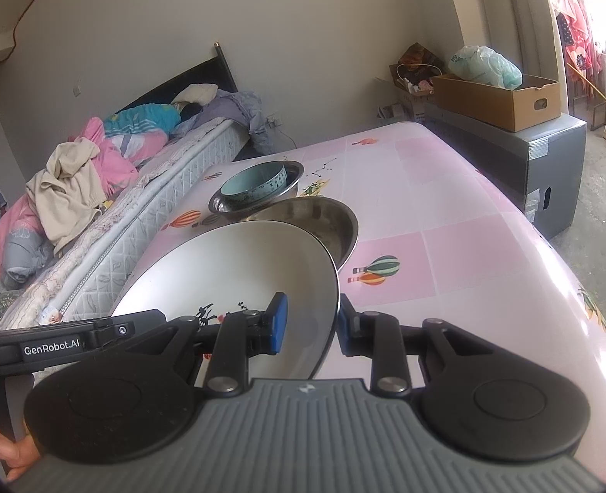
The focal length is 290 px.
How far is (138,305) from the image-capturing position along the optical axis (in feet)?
0.626

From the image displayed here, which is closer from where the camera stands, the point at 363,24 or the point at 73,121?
the point at 363,24

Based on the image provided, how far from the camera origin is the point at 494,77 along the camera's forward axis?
2.122ft

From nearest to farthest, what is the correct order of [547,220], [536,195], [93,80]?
[536,195], [547,220], [93,80]

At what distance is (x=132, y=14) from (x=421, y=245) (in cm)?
250.7

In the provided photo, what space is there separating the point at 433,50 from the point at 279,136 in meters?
1.226

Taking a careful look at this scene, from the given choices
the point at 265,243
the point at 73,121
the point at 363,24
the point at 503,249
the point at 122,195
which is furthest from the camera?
the point at 73,121

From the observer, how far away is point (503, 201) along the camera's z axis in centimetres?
30.6

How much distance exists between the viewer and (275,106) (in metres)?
1.835

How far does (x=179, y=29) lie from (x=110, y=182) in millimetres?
1397

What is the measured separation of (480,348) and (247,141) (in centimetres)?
193.5

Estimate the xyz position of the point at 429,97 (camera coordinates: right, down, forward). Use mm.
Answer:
(705, -824, 1340)

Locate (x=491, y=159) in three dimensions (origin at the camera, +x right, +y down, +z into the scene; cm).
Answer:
(57.4, -25.9, 71.4)

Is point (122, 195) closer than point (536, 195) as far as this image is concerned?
No

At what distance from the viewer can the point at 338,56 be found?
5.172ft

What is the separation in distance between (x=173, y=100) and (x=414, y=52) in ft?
5.290

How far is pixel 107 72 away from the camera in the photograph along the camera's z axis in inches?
64.78

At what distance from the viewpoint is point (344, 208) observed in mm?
339

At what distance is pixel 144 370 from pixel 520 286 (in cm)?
28.3

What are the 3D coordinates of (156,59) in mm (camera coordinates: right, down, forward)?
(-1103, -1374, 1615)

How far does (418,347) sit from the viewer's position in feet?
0.278

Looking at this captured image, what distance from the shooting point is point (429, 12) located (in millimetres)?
1106

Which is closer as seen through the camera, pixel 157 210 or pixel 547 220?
pixel 547 220
